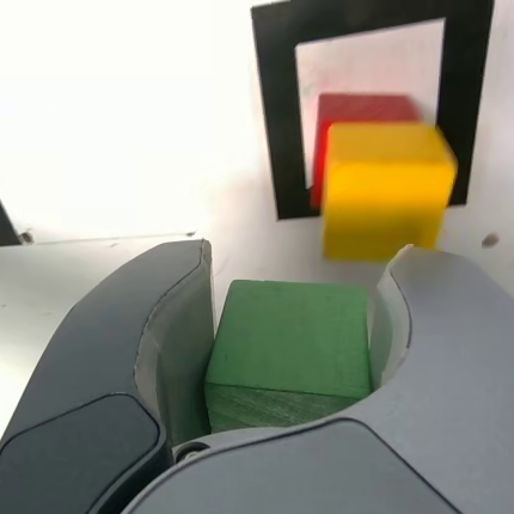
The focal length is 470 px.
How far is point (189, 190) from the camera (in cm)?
26.3
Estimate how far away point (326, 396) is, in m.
0.099
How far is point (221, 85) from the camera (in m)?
0.225
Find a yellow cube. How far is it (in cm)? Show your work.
Location: (390, 172)
Endpoints: (324, 191), (450, 191)
Apparent span = 450 - 324 = 126 px
True span ≈ 4.1 cm
Depth = focal length × true span / apparent span = 470 × 4.1 / 126 = 15.3 cm
